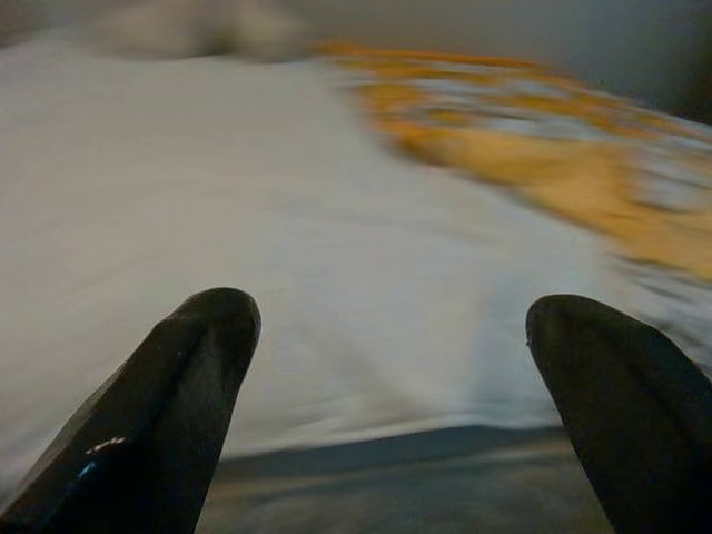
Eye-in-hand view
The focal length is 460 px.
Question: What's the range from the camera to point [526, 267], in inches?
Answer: Roughly 18.4 inches from the viewpoint.

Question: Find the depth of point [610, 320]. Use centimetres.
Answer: Roughly 8.2 centimetres.

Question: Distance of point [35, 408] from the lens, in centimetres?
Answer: 31.9 centimetres from the camera.

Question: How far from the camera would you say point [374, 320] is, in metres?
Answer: It's roughly 0.391 metres from the lens.

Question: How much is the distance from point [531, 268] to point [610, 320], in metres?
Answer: About 0.406 metres, straight-line.

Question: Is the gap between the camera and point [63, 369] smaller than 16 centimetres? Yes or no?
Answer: no

